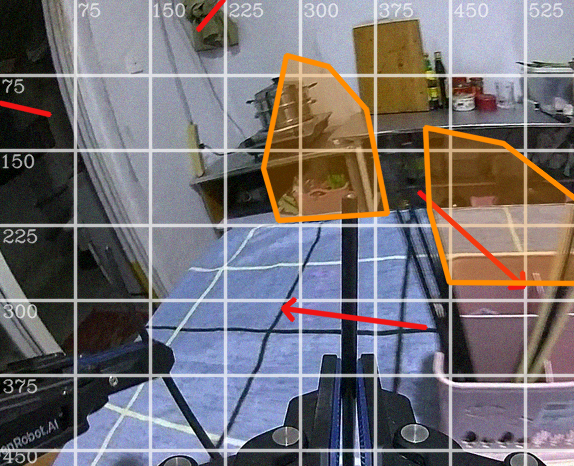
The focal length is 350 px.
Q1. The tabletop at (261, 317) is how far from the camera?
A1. About 46.7 centimetres

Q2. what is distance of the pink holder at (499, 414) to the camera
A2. About 17.1 centimetres

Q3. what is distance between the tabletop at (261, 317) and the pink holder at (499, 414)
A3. About 34.0 centimetres

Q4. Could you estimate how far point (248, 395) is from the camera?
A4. About 35.3 centimetres

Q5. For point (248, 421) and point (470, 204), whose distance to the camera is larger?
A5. Point (470, 204)

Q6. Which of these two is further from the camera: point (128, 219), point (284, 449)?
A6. Point (128, 219)

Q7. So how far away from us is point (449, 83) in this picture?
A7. About 134.9 centimetres

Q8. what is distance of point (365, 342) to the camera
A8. About 36.7 centimetres

